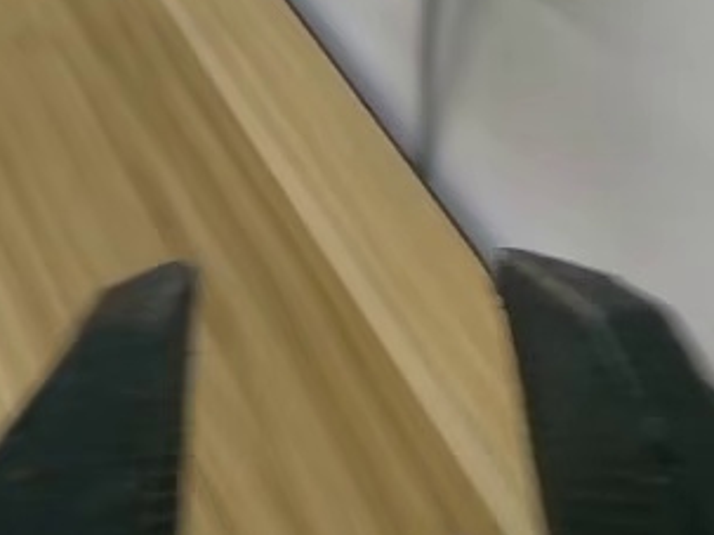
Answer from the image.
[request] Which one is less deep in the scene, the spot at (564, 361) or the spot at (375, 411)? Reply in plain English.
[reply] It's the spot at (564, 361).
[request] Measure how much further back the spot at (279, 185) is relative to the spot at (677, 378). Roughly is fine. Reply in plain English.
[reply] Around 266 millimeters, I think.
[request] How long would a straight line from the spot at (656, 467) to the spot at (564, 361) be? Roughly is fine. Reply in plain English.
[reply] Just about 17 millimeters.
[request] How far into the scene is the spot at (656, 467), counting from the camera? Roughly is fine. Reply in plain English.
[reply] Somewhere near 69 millimeters.
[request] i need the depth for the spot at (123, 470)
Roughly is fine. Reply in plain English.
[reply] 67 millimeters, roughly.
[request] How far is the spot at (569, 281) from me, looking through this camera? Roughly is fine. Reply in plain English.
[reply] I'd estimate 91 millimeters.
